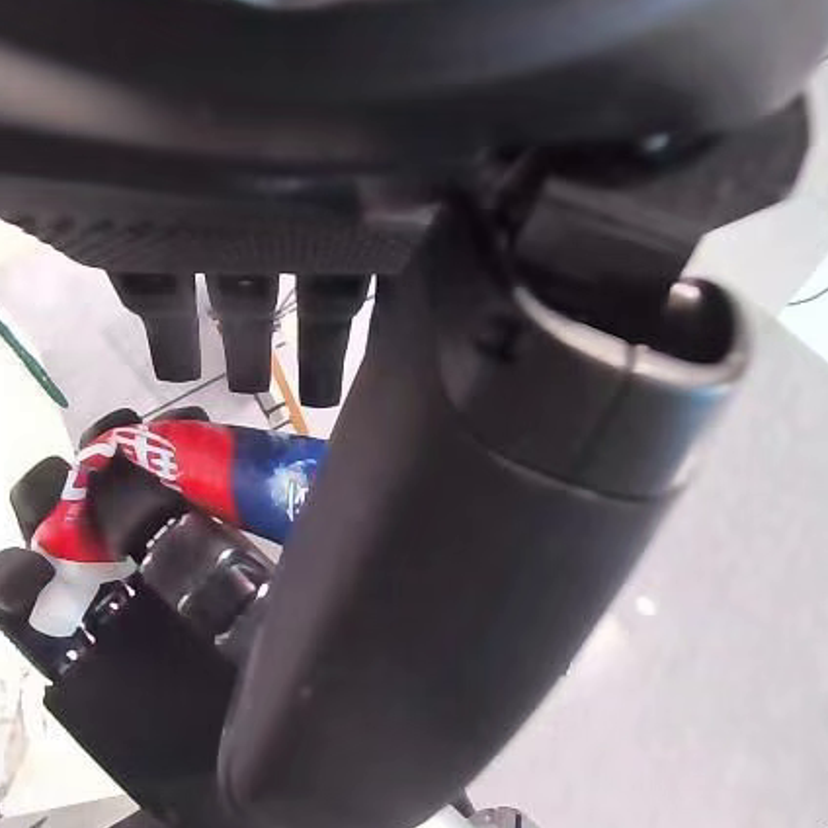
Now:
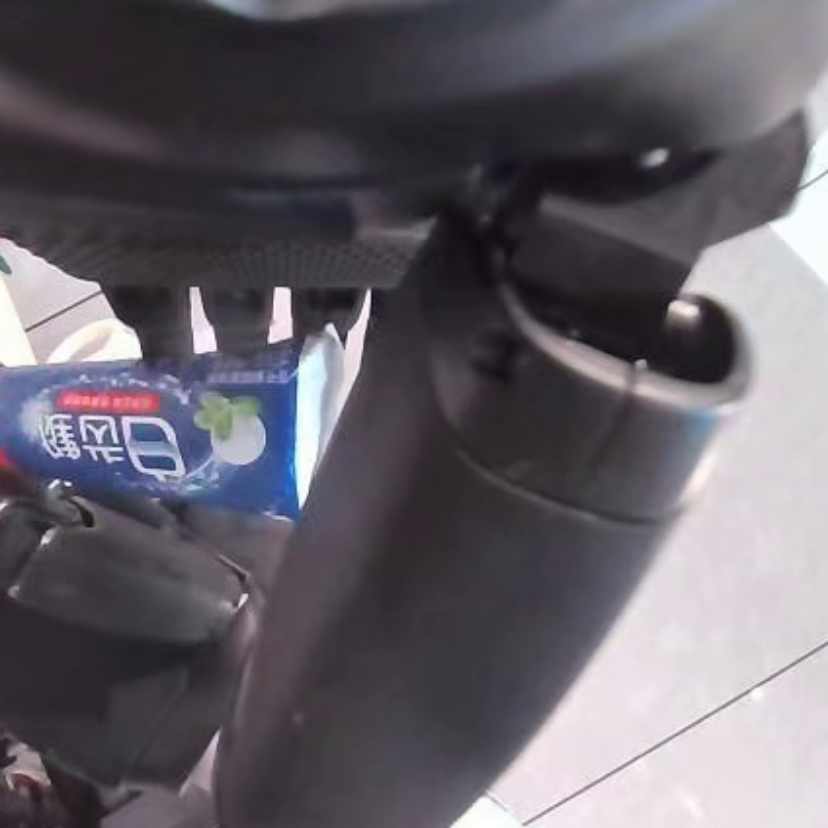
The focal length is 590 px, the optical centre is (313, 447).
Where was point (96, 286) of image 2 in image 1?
moved
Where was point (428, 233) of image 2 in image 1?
on the gripper
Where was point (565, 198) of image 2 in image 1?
on the gripper
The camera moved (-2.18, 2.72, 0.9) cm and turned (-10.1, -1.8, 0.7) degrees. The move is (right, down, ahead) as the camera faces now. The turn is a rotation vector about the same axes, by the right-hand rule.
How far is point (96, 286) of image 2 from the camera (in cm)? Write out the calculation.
Same point in image 1: it moved, so can't triangulate
Depth by eye ≈ 7.6 cm
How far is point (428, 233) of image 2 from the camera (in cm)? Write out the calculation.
Same point in image 1: it moves with the camera, so can't triangulate
Depth by eye ≈ 7.6 cm
